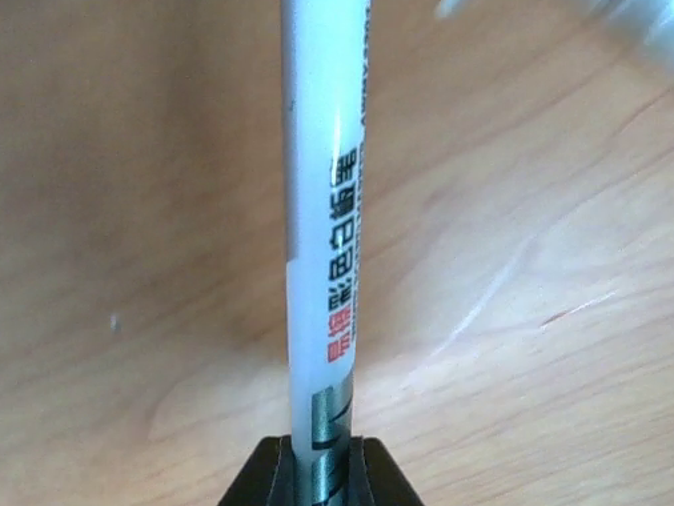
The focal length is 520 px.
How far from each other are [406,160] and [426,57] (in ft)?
0.06

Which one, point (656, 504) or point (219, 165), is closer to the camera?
point (219, 165)

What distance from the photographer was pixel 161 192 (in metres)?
0.10

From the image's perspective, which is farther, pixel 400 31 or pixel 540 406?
pixel 540 406

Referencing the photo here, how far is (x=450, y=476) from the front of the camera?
12.7cm

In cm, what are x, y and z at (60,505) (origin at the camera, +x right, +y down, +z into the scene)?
(-6.9, 6.3, 12.3)

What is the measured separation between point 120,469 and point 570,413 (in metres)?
0.11

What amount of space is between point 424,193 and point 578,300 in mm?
43

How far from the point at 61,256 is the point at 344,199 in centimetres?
7.3

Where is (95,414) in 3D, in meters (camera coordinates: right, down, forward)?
(-0.056, 0.038, 0.117)

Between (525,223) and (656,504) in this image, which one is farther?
(656,504)

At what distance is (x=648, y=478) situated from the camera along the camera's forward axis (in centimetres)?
13.1

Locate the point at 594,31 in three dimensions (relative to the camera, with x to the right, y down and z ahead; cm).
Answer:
(4.9, -4.2, 10.2)

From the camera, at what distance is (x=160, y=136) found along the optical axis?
0.335ft

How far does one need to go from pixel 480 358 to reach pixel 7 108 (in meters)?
0.11

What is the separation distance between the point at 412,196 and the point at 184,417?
7.2 cm

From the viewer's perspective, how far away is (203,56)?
0.10 meters

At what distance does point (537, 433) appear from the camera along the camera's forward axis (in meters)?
0.12

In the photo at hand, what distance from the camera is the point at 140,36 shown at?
0.10 m

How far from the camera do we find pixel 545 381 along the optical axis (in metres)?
0.12

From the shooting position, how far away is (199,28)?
0.10m
